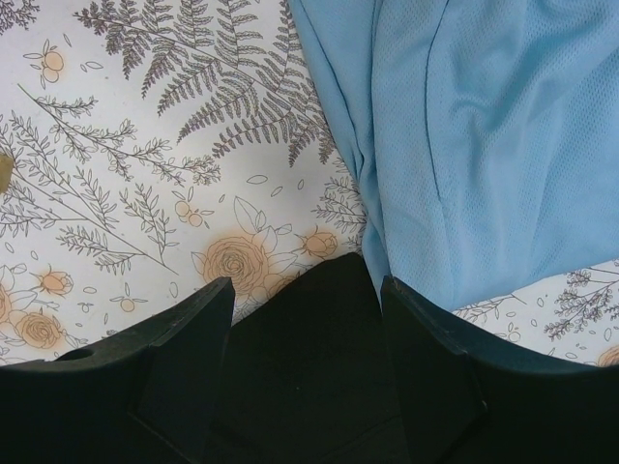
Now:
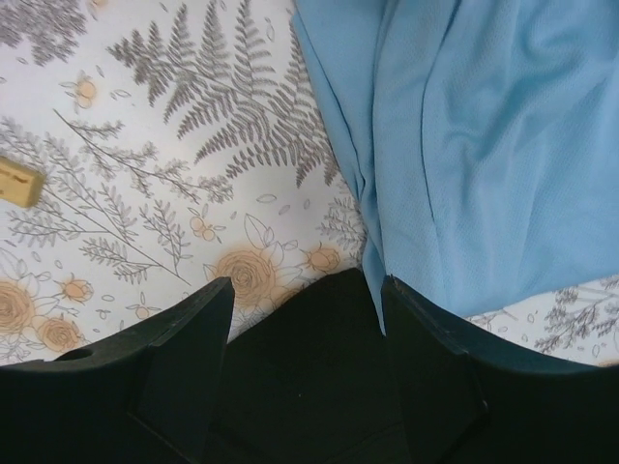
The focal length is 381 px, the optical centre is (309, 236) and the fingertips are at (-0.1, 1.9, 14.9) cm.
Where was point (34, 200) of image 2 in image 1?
[3, 186]
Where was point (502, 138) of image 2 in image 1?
[515, 106]
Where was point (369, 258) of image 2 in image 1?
[370, 242]
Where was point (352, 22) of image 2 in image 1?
out of view
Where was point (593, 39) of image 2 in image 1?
out of view
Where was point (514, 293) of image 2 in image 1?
[524, 276]
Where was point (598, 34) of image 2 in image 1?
out of view
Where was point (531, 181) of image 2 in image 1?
[545, 153]
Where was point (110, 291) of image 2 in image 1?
[92, 283]
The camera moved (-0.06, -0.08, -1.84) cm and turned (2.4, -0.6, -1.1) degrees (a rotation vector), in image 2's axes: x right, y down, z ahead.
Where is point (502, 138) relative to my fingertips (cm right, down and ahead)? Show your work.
In image 1: (515, 106)
Lens distortion: small
Corrected for the turn = (515, 106) rotated by (-2.4, 0.6, 1.1) degrees = (520, 127)
Disparity in x = 520 - 502 = 18 px
Pixels from centre = 520 - 309 = 211 px
Depth = (focal length × move right - pixels from centre × move ahead) / disparity = (381 × (-0.06) - 211 × (-1.84)) / 18 = (-22.86 - (-388.24)) / 18 = 365.38 / 18 = 20.3 cm
Right of the camera = (x - centre x) × depth / focal length = (502 - 309) × 20.3 / 381 = 10.3 cm
Down from the camera = (y - centre y) × depth / focal length = (138 - 236) × 20.3 / 381 = -5.2 cm
From the fingertips = (right, down, depth) - fingertips = (10.3, -5.2, 20.3) - (-0.1, 1.9, 14.9) = (10.4, -7.1, 5.4) cm
Between the fingers? no
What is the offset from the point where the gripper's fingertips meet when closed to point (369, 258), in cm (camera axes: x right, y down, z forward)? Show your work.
In image 1: (370, 242)
Lens distortion: small
Corrected for the turn = (370, 242) rotated by (-2.4, 0.6, 1.1) degrees = (374, 259)
Disparity in x = 374 - 369 = 5 px, too small to triangulate
Depth ≈ 24.2 cm
Right of the camera = (x - centre x) × depth / focal length = (369 - 309) × 24.2 / 381 = 3.8 cm
Down from the camera = (y - centre y) × depth / focal length = (258 - 236) × 24.2 / 381 = 1.4 cm
From the fingertips = (right, down, depth) - fingertips = (3.8, 1.4, 24.2) - (-0.1, 1.9, 14.9) = (3.9, -0.5, 9.3) cm
Between the fingers? no
